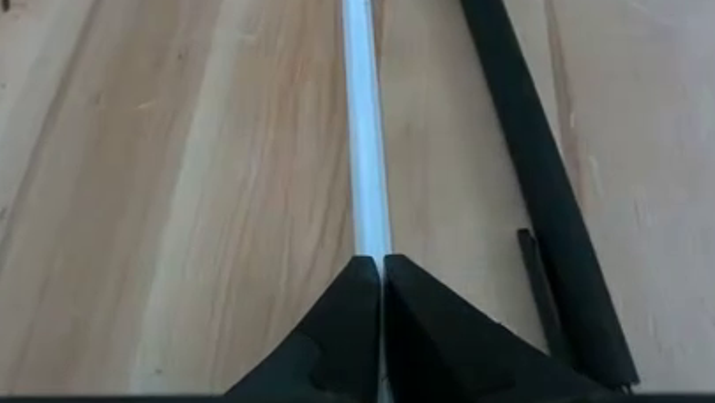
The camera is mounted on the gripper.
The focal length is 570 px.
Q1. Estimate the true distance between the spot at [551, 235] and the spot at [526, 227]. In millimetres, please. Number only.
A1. 6

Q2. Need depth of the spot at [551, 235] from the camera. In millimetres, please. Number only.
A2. 115

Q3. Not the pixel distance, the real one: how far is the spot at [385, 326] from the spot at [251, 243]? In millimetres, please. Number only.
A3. 36

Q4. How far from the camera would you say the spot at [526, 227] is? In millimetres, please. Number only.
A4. 119

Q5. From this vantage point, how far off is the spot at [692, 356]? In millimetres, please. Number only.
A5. 110

